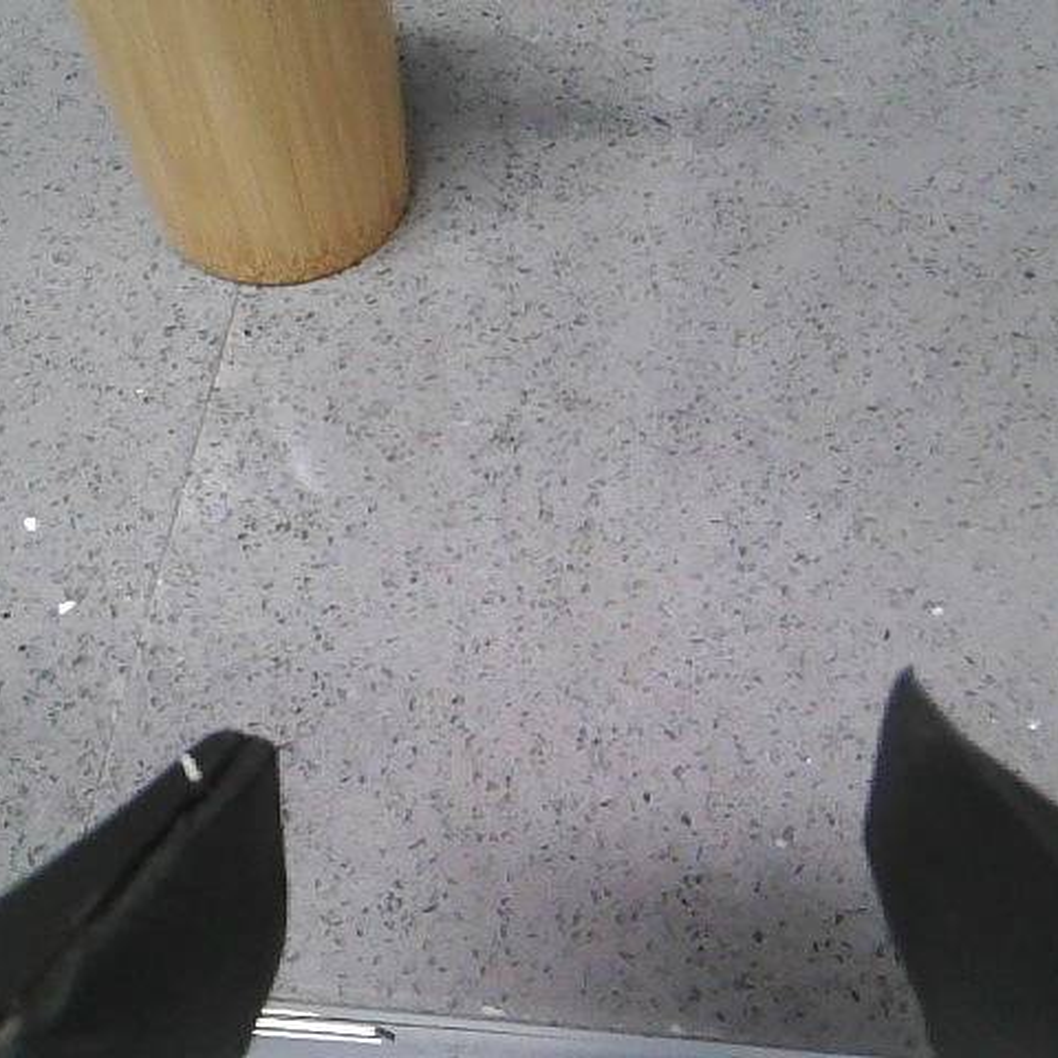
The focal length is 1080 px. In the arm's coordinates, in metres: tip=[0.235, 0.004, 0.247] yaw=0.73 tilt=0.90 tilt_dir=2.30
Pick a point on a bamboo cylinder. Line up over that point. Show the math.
Bamboo cylinder: pixel (247, 131)
Spot straight below the gripper: (581, 980)
Error right in the image ~ -0.080 m
Error up in the image ~ 0.194 m
Image right, in the arm's axes = (cos(yaw), sin(yaw)) = (cos(0.73), sin(0.73)) = (0.745, 0.667)
Image up, in the arm's axes = (-sin(yaw), cos(yaw)) = (-0.667, 0.745)
Move = error right * image right + error up * image up = -0.080 * (0.745, 0.667) + 0.194 * (-0.667, 0.745) = (-0.189, 0.091) m
New position = tip + move = (0.235, 0.004) + (-0.189, 0.091) = (0.046, 0.095) m
Distance to move = sqrt((-0.189)**2 + 0.091**2) = 0.210 m
Already lined up (within 0.02 m)? 0.210 >= 0.02, so no
